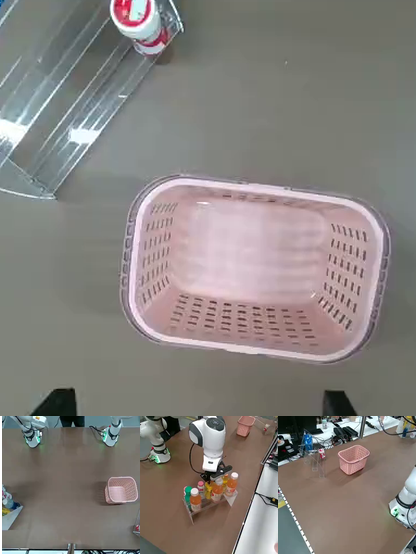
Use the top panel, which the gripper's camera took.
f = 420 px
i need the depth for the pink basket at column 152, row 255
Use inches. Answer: 21.4
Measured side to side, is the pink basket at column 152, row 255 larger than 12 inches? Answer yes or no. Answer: no
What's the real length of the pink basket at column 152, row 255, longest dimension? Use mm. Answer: 300
